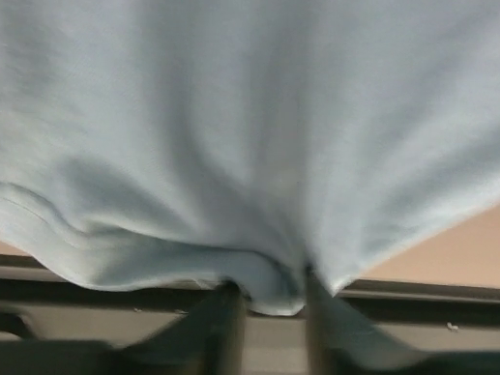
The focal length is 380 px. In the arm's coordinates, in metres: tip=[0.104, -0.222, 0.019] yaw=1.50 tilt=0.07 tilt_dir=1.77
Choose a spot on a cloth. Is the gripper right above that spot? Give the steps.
Cloth: at (151, 140)
Going straight down, the gripper lands at: (273, 277)
Gap right in the picture ≈ -0.033 m
Gap up in the picture ≈ 0.061 m
Picture right, in the arm's axes = (cos(yaw), sin(yaw)) = (cos(1.50), sin(1.50)) = (0.071, 0.997)
Picture up, in the arm's axes = (-sin(yaw), cos(yaw)) = (-0.997, 0.071)
Move = gap right × picture right + gap up × picture up = -0.033 × (0.071, 0.997) + 0.061 × (-0.997, 0.071) = (-0.063, -0.029) m
Goal = tip + move = (0.104, -0.222) + (-0.063, -0.029) = (0.041, -0.251) m
Length of the move = √((-0.063)² + (-0.029)²) = 0.069 m
Lined up (within 0.02 m)? 0.069 ≥ 0.02, so no
